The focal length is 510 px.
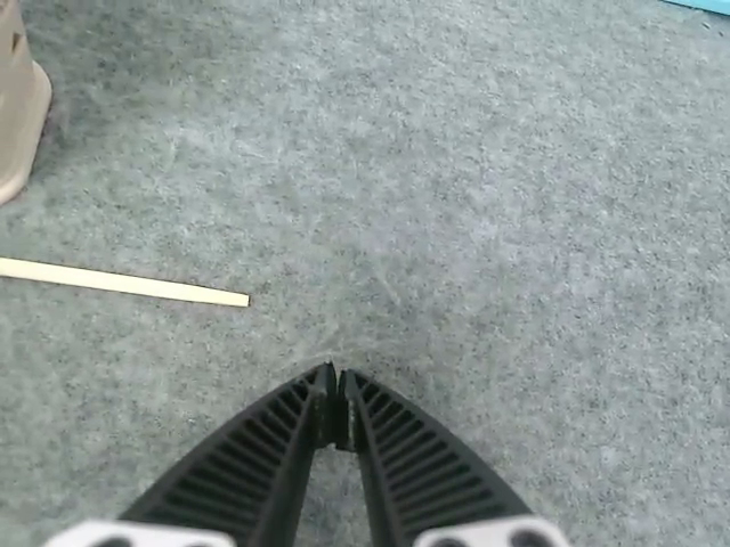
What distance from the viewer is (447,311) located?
21.5cm

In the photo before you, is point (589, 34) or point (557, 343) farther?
point (589, 34)

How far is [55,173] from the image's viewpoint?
0.605 ft

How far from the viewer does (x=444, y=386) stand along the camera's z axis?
20.0cm

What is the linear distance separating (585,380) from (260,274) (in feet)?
0.479

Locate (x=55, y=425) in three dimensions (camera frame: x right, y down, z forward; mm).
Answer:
(-96, 45, 154)

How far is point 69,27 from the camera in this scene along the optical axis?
0.697 ft

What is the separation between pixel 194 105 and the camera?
21.5 cm

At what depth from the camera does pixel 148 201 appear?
0.191 meters

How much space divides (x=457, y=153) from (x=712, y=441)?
178 millimetres

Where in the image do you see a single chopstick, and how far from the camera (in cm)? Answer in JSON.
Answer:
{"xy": [127, 286], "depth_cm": 17.6}

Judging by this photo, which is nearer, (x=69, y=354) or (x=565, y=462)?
(x=69, y=354)

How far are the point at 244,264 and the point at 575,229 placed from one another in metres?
0.166

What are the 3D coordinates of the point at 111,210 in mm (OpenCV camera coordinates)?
(-95, -23, 185)

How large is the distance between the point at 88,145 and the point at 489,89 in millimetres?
200

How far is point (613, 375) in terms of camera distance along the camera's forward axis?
23.1cm

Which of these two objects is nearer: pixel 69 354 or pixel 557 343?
pixel 69 354

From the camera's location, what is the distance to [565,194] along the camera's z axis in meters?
0.269
